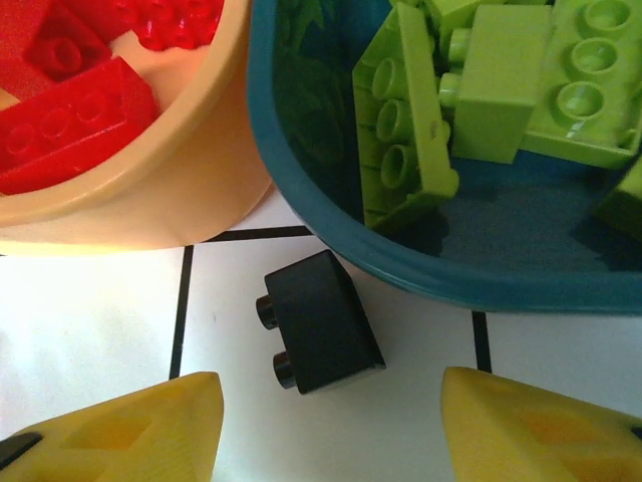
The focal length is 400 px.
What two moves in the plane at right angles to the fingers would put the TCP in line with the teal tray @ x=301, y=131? 0.3 inches to the left, 2.2 inches up
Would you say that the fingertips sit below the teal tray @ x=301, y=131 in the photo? yes
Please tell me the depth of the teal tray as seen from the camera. 3.6 inches
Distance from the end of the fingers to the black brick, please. 0.8 inches
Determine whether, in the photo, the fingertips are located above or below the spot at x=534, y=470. above
